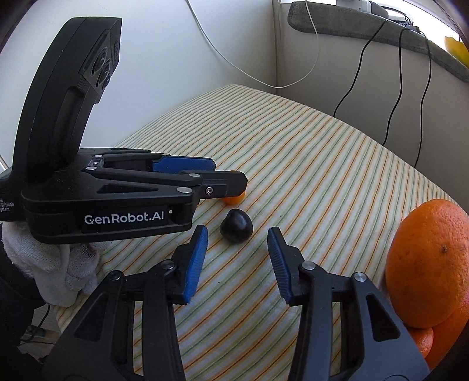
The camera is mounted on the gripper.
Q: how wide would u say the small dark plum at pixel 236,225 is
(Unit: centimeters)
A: 2.4cm
